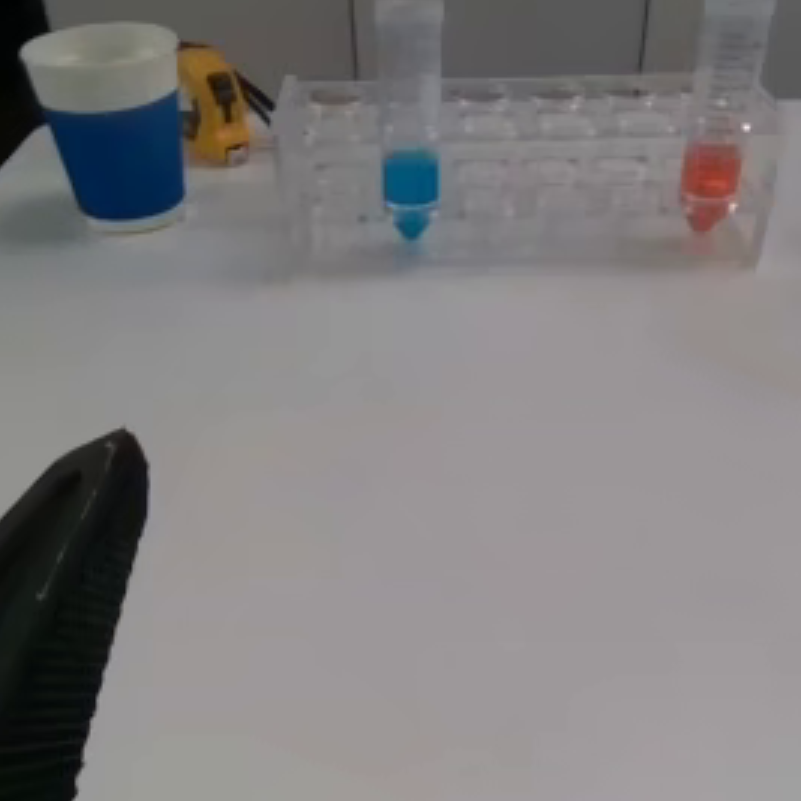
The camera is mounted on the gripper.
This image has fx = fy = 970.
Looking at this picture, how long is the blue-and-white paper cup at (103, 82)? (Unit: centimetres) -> 10.7
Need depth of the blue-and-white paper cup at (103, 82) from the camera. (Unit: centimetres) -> 47.0
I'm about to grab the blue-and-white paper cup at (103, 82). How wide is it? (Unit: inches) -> 2.5
